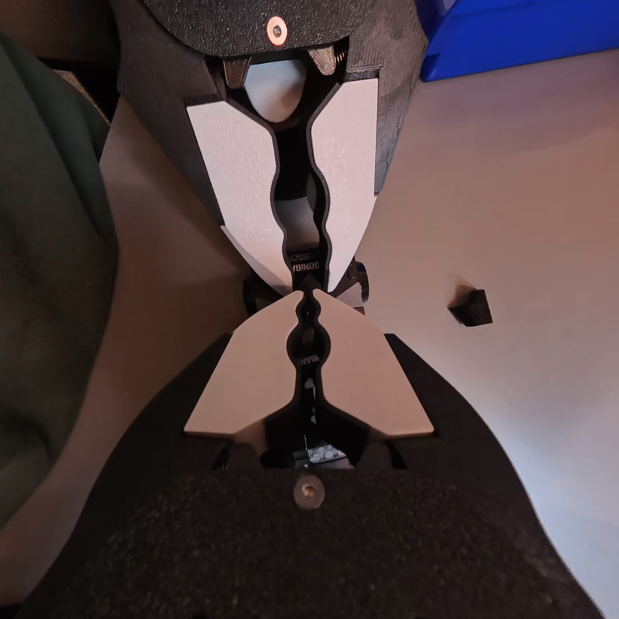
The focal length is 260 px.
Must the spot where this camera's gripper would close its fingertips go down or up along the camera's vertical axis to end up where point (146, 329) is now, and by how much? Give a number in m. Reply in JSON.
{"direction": "down", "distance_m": 0.022}

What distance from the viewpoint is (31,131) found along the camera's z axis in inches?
5.26

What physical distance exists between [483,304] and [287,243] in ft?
0.471

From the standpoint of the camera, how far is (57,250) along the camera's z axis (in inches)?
5.68

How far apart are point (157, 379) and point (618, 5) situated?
1.256 feet

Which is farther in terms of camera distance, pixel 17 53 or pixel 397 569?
pixel 17 53

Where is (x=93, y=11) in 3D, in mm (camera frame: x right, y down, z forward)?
(-178, -246, 214)

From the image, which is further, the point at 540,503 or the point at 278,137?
the point at 540,503

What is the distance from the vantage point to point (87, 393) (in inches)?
6.89

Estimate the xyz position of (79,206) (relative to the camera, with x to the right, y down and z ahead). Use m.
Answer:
(-0.135, -0.061, 0.152)

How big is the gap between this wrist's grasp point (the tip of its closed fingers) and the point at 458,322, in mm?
124

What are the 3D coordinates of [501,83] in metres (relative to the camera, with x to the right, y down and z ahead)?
(0.149, -0.175, 0.201)

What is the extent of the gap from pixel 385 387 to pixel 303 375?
7.5 centimetres

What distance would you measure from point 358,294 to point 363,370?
0.286 feet

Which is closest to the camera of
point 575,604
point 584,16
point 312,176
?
point 575,604

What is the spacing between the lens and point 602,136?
0.206m

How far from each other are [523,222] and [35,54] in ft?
1.375

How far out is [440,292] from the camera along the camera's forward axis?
194 millimetres

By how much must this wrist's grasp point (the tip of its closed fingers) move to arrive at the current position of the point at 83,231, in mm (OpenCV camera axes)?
(-134, -38, 10)

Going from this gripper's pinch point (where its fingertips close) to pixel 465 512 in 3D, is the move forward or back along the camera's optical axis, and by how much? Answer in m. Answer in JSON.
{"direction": "back", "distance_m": 0.098}

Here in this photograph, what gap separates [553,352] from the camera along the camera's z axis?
0.199 m

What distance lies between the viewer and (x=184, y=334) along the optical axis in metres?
0.181

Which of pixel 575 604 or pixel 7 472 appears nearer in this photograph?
pixel 575 604

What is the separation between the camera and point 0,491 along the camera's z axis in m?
0.142

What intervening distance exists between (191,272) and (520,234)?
0.813 ft

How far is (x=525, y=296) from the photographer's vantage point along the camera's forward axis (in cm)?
19.8

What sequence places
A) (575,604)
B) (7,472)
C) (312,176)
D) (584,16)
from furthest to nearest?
(584,16) > (7,472) > (312,176) > (575,604)
